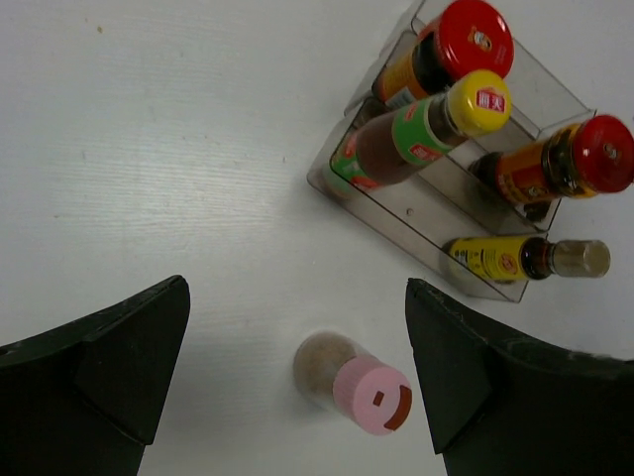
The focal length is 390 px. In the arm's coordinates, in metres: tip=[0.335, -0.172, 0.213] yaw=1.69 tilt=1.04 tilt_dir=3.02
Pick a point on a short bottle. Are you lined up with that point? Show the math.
Short bottle: at (344, 379)
Where the gripper would land if lowered straight down: (216, 284)
Gap right in the image ~ 0.079 m
Gap up in the image ~ -0.067 m
Image right, in the arm's axes = (cos(yaw), sin(yaw)) = (cos(1.69), sin(1.69)) = (-0.119, 0.993)
Image up, in the arm's axes = (-sin(yaw), cos(yaw)) = (-0.993, -0.119)
Move = gap right * image right + gap up * image up = 0.079 * (-0.119, 0.993) + (-0.067) * (-0.993, -0.119) = (0.057, 0.086) m
New position = tip + move = (0.335, -0.172) + (0.057, 0.086) = (0.392, -0.086) m
Length of the move = sqrt(0.057**2 + 0.086**2) = 0.103 m
Lined up (within 0.02 m)? 0.103 >= 0.02, so no
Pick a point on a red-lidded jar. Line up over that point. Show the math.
Red-lidded jar: at (470, 39)
Where the gripper would land if lowered straight down: (216, 284)
Gap right in the image ~ 0.147 m
Gap up in the image ~ 0.171 m
Image right, in the arm's axes = (cos(yaw), sin(yaw)) = (cos(1.69), sin(1.69)) = (-0.119, 0.993)
Image up, in the arm's axes = (-sin(yaw), cos(yaw)) = (-0.993, -0.119)
Move = gap right * image right + gap up * image up = 0.147 * (-0.119, 0.993) + 0.171 * (-0.993, -0.119) = (-0.187, 0.126) m
New position = tip + move = (0.335, -0.172) + (-0.187, 0.126) = (0.148, -0.046) m
Length of the move = sqrt((-0.187)**2 + 0.126**2) = 0.225 m
Lined up already (within 0.02 m)? 0.225 >= 0.02, so no
